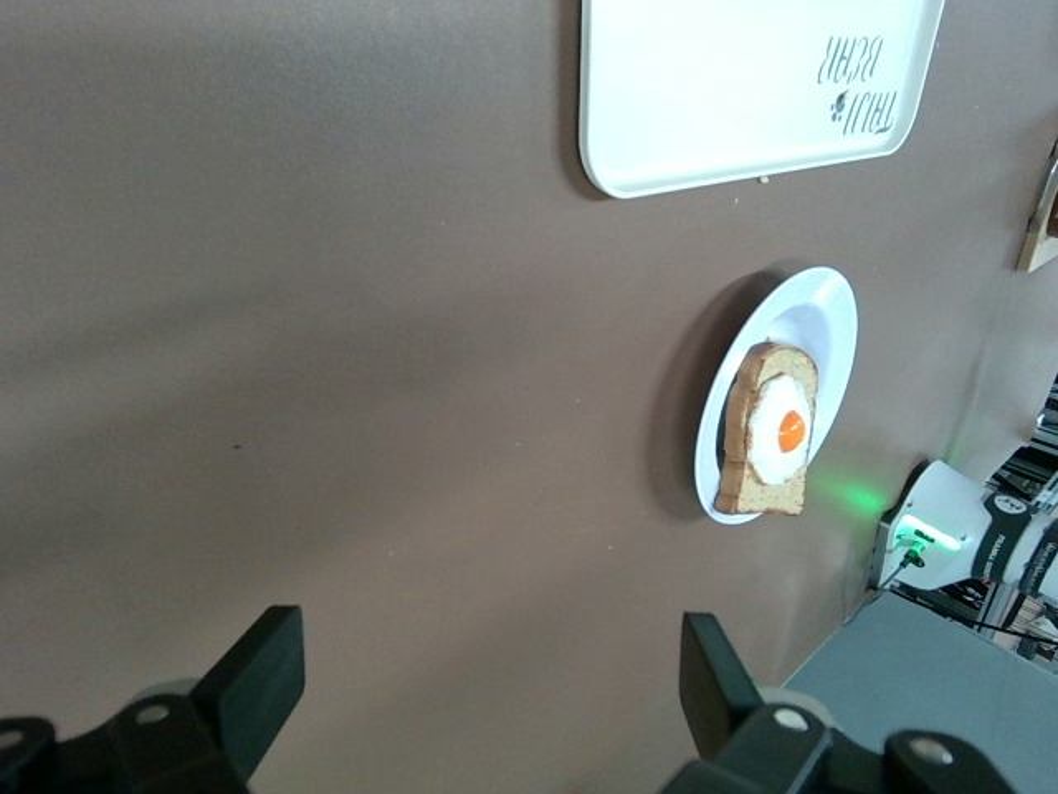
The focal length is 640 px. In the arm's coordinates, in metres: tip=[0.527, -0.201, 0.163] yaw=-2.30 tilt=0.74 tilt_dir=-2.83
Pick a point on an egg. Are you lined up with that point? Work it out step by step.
Egg: pixel (781, 420)
Where the gripper would land, going straight down: (275, 422)
Error right in the image ≈ 0.366 m
Error up in the image ≈ -0.102 m
Image right, in the arm's axes = (cos(yaw), sin(yaw)) = (cos(-2.30), sin(-2.30)) = (-0.666, -0.746)
Image up, in the arm's axes = (-sin(yaw), cos(yaw)) = (0.746, -0.666)
Move = error right × image right + error up × image up = 0.366 × (-0.666, -0.746) + (-0.102) × (0.746, -0.666) = (-0.320, -0.205) m
Goal = tip + move = (0.527, -0.201) + (-0.320, -0.205) = (0.207, -0.406) m
Distance to move = √((-0.320)² + (-0.205)²) = 0.380 m
Lined up (within 0.02 m)? 0.380 ≥ 0.02, so no
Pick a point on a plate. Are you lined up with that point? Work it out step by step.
Plate: pixel (810, 313)
Where the gripper would land, going straight down: (275, 422)
Error right in the image ≈ 0.417 m
Error up in the image ≈ -0.028 m (measured parallel to the ground, though from here the point appears above the landing spot)
Image right, in the arm's axes = (cos(yaw), sin(yaw)) = (cos(-2.30), sin(-2.30)) = (-0.666, -0.746)
Image up, in the arm's axes = (-sin(yaw), cos(yaw)) = (0.746, -0.666)
Move = error right × image right + error up × image up = 0.417 × (-0.666, -0.746) + (-0.028) × (0.746, -0.666) = (-0.299, -0.292) m
Goal = tip + move = (0.527, -0.201) + (-0.299, -0.292) = (0.228, -0.493) m
Distance to move = √((-0.299)² + (-0.292)²) = 0.418 m
Lined up (within 0.02 m)? 0.418 ≥ 0.02, so no
